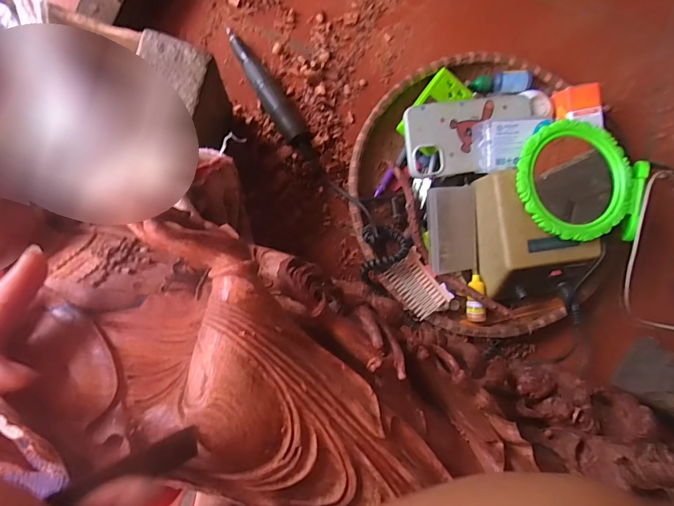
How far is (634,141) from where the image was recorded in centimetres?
51.8

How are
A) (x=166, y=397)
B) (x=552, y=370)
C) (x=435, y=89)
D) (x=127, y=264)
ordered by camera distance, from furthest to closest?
(x=435, y=89) > (x=552, y=370) > (x=127, y=264) > (x=166, y=397)

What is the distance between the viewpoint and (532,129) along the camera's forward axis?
426 mm

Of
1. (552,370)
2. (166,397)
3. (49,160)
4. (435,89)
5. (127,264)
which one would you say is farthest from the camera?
(435,89)

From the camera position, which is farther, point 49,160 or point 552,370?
point 552,370

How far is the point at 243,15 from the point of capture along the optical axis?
477 mm

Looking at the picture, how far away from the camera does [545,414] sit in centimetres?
37.5

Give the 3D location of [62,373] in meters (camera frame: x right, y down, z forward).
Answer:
(-0.123, 0.054, 0.179)

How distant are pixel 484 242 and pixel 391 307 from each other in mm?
190

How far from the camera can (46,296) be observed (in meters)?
0.193

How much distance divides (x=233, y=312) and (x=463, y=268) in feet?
1.177

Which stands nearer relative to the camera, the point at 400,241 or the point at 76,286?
the point at 76,286

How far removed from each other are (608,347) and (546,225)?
203 mm

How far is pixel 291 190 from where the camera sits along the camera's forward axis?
0.470 m

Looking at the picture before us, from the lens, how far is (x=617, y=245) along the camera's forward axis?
0.474 m

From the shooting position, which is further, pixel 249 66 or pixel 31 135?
pixel 249 66

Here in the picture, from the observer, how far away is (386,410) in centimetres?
21.9

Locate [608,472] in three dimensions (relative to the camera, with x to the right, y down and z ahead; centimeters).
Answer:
(20.6, 16.7, 30.4)

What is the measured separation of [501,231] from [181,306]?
13.56 inches

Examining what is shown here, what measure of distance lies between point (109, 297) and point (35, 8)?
11.91 inches

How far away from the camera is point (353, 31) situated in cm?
49.1

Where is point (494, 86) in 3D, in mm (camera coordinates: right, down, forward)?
(191, -202, 486)
